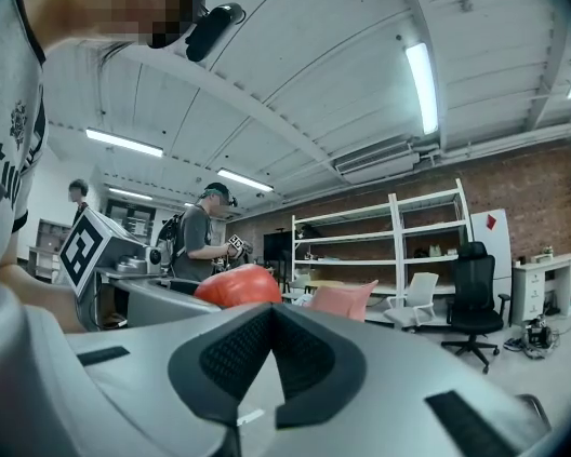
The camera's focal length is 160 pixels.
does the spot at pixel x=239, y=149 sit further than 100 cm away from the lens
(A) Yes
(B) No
(A) Yes
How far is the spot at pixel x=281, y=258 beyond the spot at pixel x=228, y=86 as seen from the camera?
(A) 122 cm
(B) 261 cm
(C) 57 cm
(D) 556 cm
(B) 261 cm
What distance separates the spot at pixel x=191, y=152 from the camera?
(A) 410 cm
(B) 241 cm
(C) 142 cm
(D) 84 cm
(B) 241 cm
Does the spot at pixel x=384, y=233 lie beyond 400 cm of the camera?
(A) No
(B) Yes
(A) No
